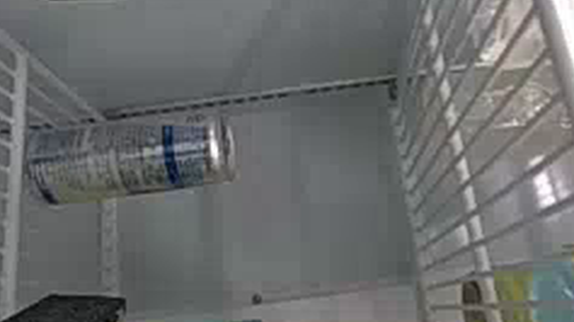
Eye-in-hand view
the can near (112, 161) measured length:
13.4 cm
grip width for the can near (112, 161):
4.9 cm
